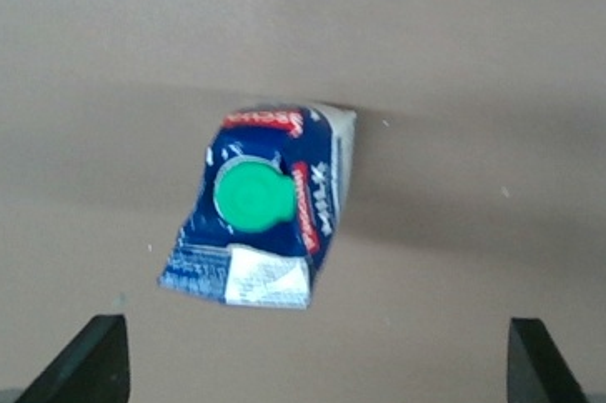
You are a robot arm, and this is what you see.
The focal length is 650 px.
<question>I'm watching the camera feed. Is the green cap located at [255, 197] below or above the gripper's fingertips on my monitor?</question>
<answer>Above.</answer>
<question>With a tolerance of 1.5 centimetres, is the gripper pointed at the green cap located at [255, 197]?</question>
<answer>No.</answer>
